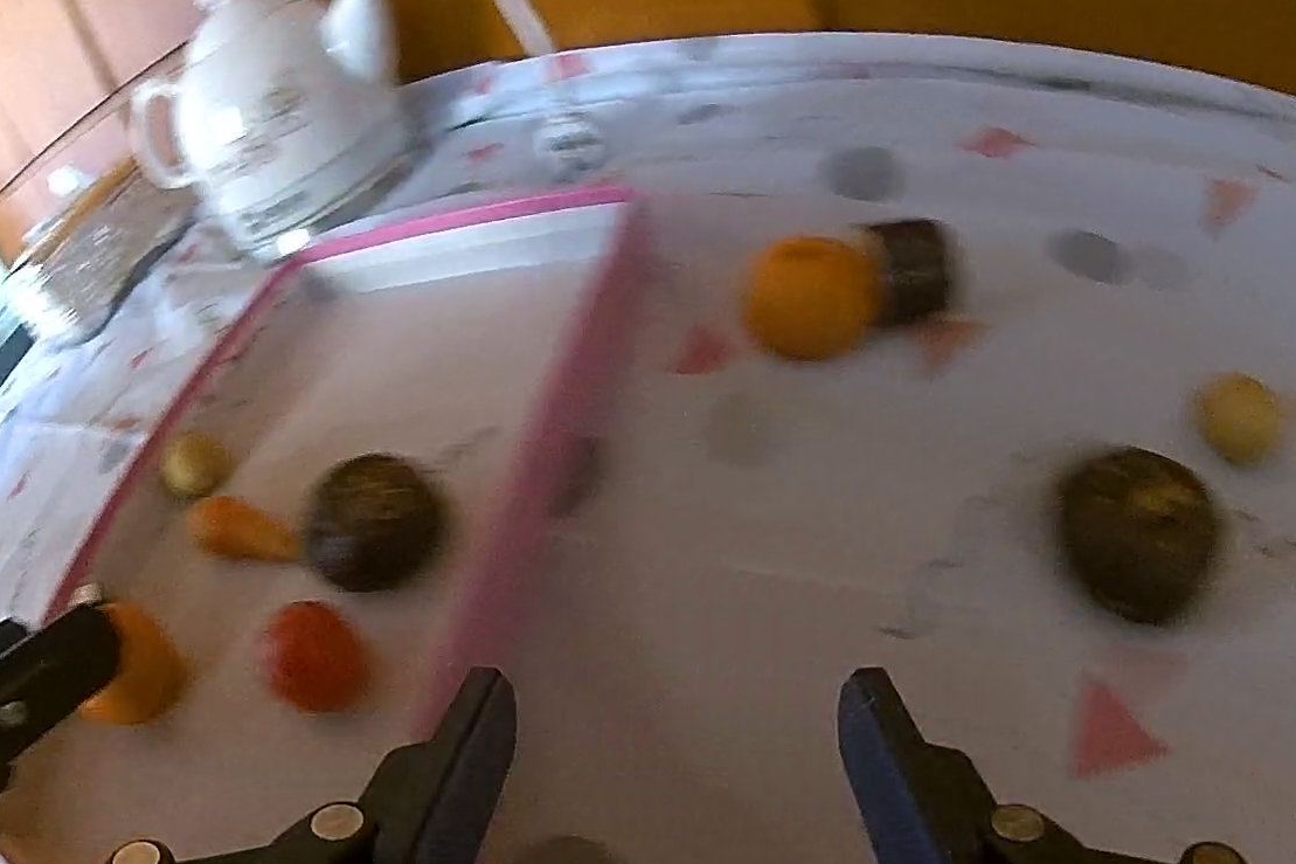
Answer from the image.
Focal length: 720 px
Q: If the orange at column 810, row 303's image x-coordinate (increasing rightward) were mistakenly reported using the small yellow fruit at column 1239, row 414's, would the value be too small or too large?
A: Too large
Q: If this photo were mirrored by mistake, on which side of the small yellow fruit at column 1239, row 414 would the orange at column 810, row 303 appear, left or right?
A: Right
